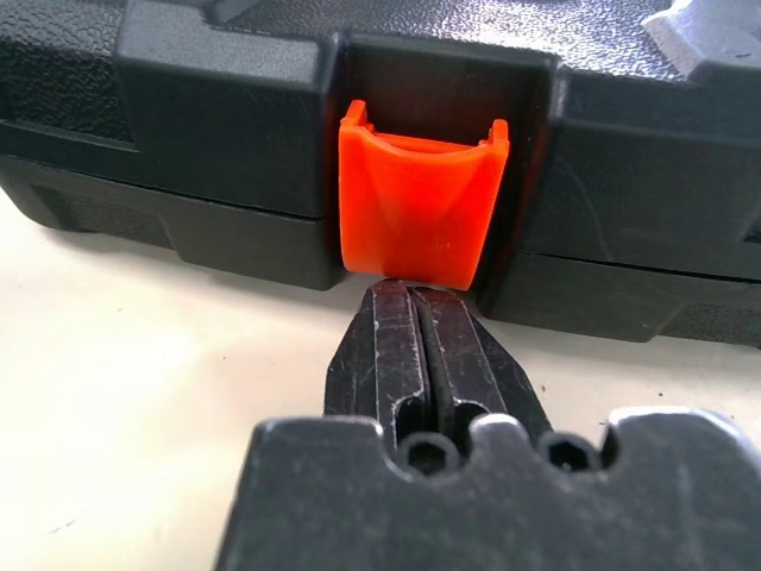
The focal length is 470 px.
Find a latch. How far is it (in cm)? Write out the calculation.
Location: (416, 209)
Opposite edges: (339, 185), (495, 206)
Size in the image = √((495 - 339)² + (206 - 185)²) = 157 px
True size ≈ 2.8 cm
Distance = focal length · true size / size in the image = 470 · 2.8 / 157 = 8.4 cm
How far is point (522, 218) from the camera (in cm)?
8.3
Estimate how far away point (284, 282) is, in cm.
11.3
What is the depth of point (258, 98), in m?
0.078
